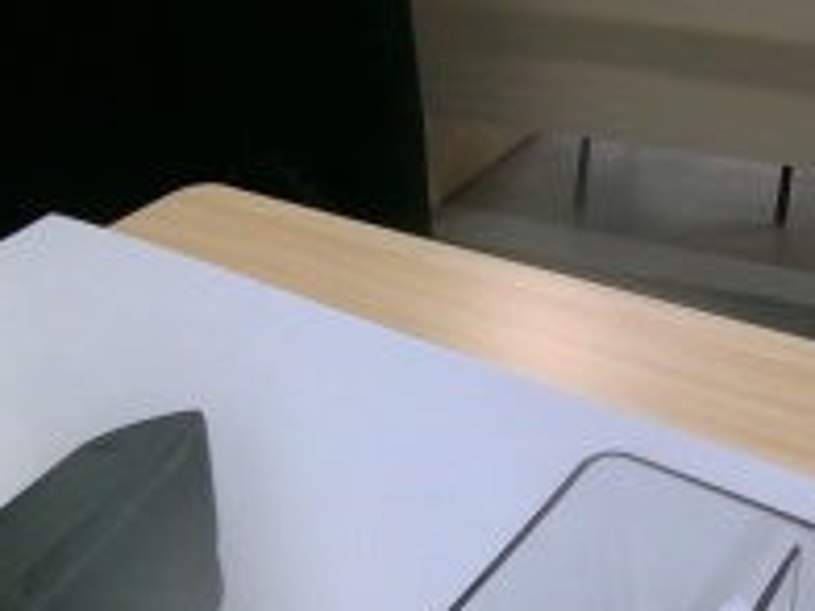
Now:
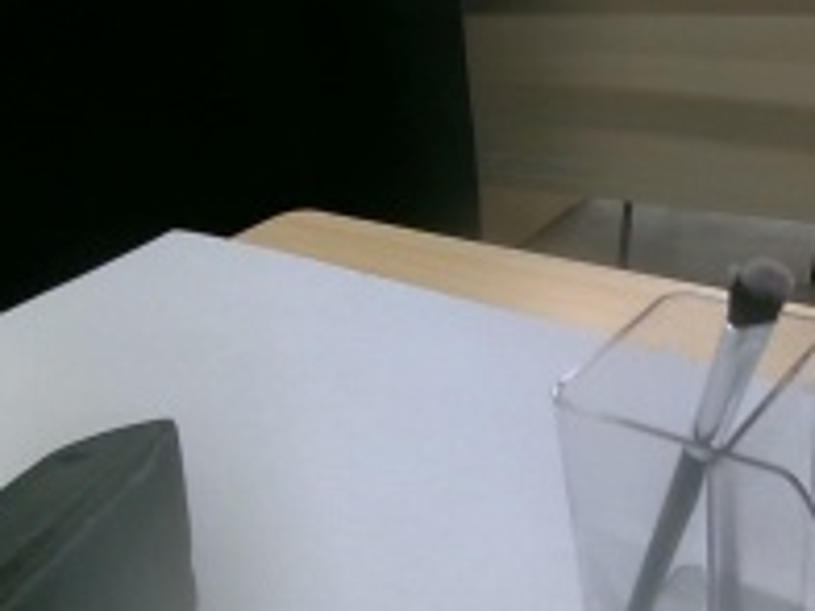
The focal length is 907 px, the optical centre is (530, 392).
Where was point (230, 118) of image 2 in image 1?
[147, 51]
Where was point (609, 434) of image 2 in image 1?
out of view
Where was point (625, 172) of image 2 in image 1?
[583, 106]
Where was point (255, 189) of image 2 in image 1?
[179, 129]
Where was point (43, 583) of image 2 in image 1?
on the gripper
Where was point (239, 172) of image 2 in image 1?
[159, 112]
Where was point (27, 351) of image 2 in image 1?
out of view
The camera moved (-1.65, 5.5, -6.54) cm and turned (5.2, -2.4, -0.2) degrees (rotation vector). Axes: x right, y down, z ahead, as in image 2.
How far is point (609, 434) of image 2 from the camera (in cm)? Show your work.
Match in image 1: out of view, so can't triangulate
Depth by eye ~ 20.5 cm
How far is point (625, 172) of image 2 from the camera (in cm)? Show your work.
Match in image 1: (583, 106)
Lens distortion: small
Corrected for the turn = (583, 106) rotated by (-5.2, 2.4, 0.2) degrees = (620, 194)
Shift in y = 194 - 172 = 22 px
Pixels from centre = 194 - 392 = -198 px
Depth = (focal length * move down - pixels from centre * move ahead) / shift = (907 * 5.5 - (-198) * (-6.54)) / 22 = (4988.5 - 1294.92) / 22 = 3693.58 / 22 = 167.9 cm
